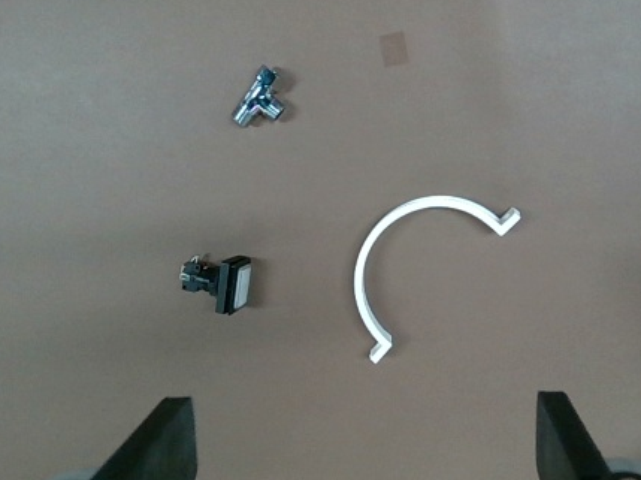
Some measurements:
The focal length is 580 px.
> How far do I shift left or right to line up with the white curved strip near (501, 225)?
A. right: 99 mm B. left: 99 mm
A
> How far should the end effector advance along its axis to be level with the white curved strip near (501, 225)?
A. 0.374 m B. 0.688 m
A
